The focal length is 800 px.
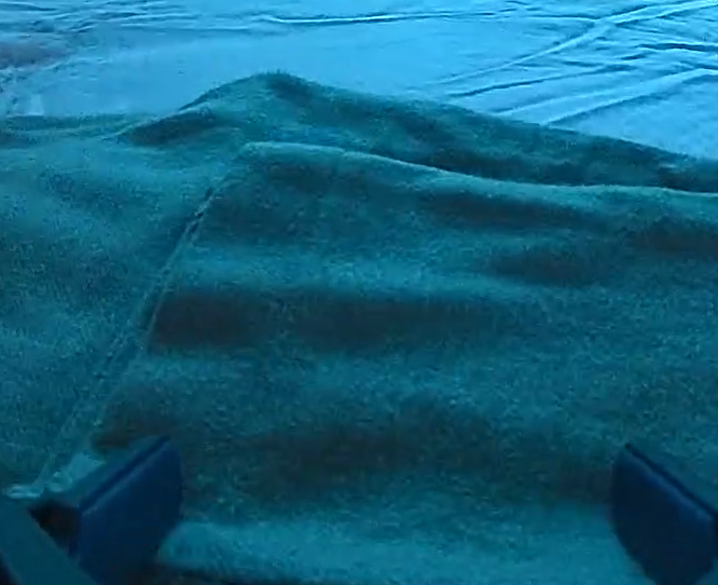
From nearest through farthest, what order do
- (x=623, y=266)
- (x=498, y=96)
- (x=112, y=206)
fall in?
(x=623, y=266) < (x=112, y=206) < (x=498, y=96)

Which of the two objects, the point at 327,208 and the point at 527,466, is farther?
the point at 327,208

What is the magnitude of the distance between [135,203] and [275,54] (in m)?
0.192

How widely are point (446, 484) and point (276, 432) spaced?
37 mm

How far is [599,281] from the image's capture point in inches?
7.76

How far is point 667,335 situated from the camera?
18.2 centimetres

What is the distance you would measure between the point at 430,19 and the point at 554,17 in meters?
0.072

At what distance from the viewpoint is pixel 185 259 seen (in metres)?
0.204

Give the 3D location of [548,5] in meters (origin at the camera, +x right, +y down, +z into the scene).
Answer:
(0.111, -0.170, 0.449)

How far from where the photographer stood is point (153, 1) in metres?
0.534

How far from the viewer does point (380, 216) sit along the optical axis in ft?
0.709

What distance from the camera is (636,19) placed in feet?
1.407

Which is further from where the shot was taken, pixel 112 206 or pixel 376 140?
pixel 376 140

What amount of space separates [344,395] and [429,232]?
6.1 centimetres

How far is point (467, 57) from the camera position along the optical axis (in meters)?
0.386

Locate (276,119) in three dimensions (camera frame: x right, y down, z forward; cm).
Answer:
(-3.1, -6.4, 29.3)

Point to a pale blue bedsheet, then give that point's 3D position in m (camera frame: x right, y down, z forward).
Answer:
[634, 42], at (0.147, -0.134, 0.401)

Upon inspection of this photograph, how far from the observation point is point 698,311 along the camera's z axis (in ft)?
0.615
